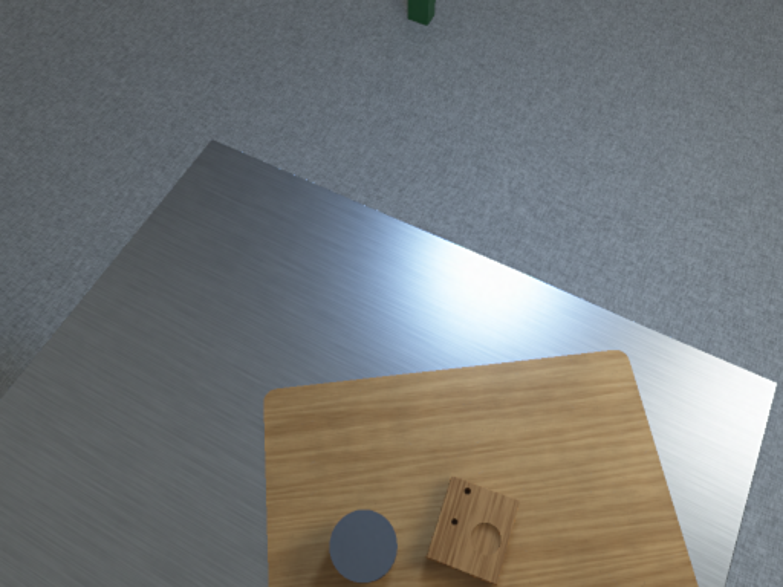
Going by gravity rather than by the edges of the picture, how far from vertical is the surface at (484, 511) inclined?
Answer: 90 degrees
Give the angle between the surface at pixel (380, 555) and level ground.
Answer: 0 degrees
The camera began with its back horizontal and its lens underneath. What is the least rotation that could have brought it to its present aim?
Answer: 26 degrees
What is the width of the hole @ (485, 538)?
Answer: 1.2 inches
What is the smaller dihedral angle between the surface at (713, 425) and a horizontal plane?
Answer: 0 degrees
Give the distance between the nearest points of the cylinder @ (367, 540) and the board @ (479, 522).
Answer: 1.1 inches
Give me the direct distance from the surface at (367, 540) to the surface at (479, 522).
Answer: 4.3 inches
